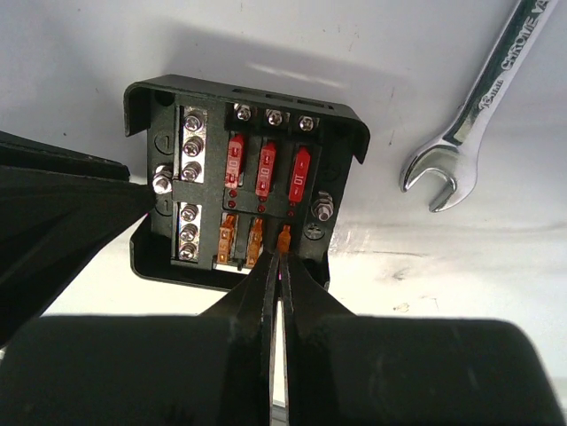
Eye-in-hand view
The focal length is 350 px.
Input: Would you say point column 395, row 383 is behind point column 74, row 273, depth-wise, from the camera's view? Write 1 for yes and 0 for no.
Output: 0
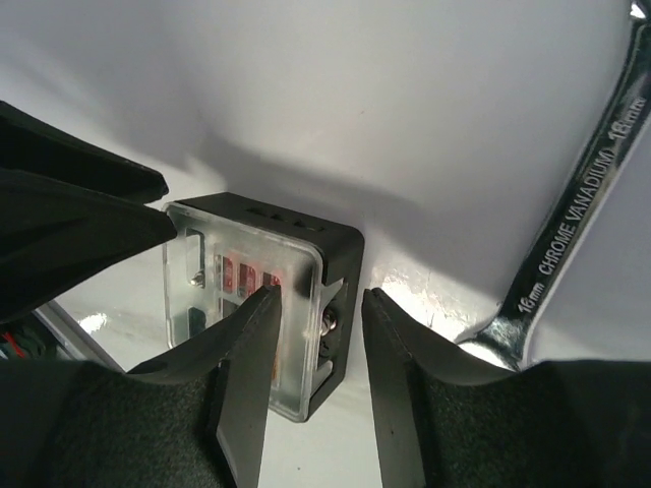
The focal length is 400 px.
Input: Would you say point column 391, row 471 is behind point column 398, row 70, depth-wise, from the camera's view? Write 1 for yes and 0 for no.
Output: 0
